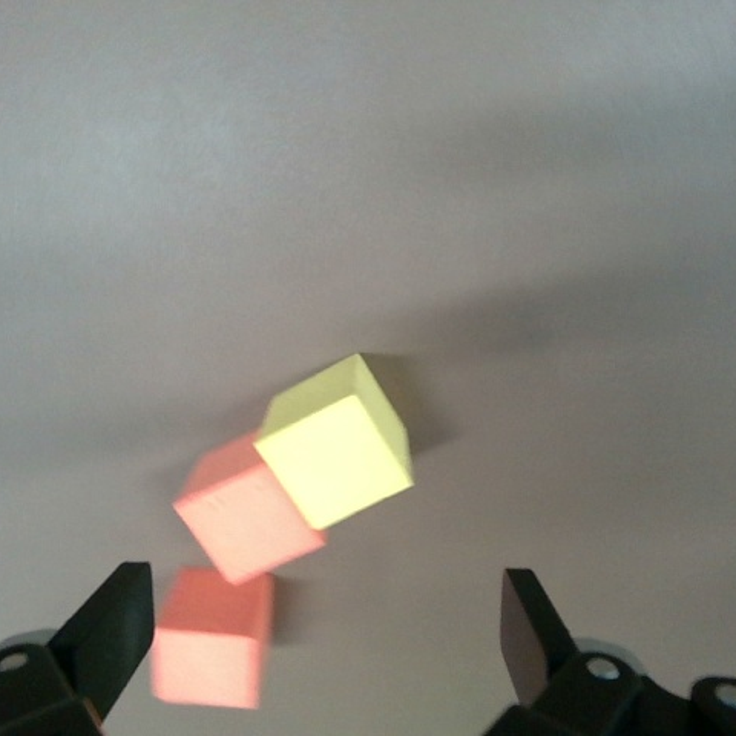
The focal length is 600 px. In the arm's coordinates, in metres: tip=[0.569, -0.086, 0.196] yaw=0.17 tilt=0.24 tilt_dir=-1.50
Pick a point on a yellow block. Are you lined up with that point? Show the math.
Yellow block: at (333, 442)
Spot straight below the gripper: (350, 409)
Gap right in the image ≈ -0.009 m
Gap up in the image ≈ -0.018 m
Image right, in the arm's axes = (cos(yaw), sin(yaw)) = (cos(0.17), sin(0.17)) = (0.986, 0.169)
Image up, in the arm's axes = (-sin(yaw), cos(yaw)) = (-0.169, 0.986)
Move = gap right × image right + gap up × image up = -0.009 × (0.986, 0.169) + (-0.018) × (-0.169, 0.986) = (-0.006, -0.019) m
Goal = tip + move = (0.569, -0.086) + (-0.006, -0.019) = (0.563, -0.105) m
Length of the move = √((-0.006)² + (-0.019)²) = 0.01992 m
Lined up (within 0.02 m)? 0.01992 < 0.02, so yes
